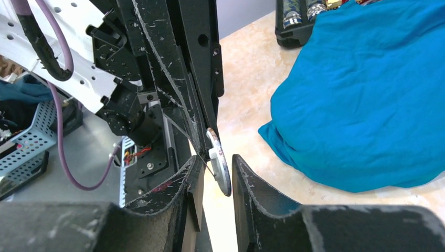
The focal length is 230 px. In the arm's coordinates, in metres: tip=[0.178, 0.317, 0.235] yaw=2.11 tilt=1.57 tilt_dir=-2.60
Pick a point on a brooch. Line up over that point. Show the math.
Brooch: pixel (220, 172)
Where the gripper would land: (216, 158)
Error right in the image ~ 0.007 m
Error up in the image ~ -0.018 m
Image right, in the arm's axes = (cos(yaw), sin(yaw)) = (cos(2.11), sin(2.11)) = (-0.513, 0.858)
Image up, in the arm's axes = (-sin(yaw), cos(yaw)) = (-0.858, -0.513)
Move = error right * image right + error up * image up = 0.007 * (-0.513, 0.858) + (-0.018) * (-0.858, -0.513) = (0.012, 0.015) m
New position = tip + move = (0.178, 0.317) + (0.012, 0.015) = (0.190, 0.332) m
Distance to move = sqrt(0.012**2 + 0.015**2) = 0.019 m
Already lined up (within 0.02 m)? 0.019 < 0.02, so yes
